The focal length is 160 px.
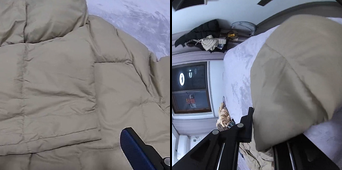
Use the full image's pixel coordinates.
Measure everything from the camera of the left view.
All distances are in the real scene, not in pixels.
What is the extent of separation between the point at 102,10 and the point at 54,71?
0.21 meters

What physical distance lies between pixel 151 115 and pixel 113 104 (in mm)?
63

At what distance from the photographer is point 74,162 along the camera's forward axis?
0.532ft

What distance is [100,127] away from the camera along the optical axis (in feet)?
0.62

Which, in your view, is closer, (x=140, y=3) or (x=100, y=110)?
(x=100, y=110)

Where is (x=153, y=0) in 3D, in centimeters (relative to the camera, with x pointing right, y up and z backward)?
(25.4, 28.6, -45.5)

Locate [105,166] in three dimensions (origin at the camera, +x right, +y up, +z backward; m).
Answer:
(0.028, -0.095, -0.166)

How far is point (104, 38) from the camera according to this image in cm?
24.0

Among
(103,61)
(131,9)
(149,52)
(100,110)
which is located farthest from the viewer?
(131,9)

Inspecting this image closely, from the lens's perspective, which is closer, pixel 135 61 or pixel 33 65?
pixel 33 65

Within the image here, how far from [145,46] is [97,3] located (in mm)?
160

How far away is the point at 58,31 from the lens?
0.727 ft

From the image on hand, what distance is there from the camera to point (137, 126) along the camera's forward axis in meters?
0.20

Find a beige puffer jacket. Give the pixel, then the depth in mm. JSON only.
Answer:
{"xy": [27, 87], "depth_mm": 189}

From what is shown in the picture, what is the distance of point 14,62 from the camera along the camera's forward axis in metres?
0.19

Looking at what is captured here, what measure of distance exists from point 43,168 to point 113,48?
19.4 centimetres

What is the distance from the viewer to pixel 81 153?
170 mm

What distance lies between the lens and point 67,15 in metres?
0.22
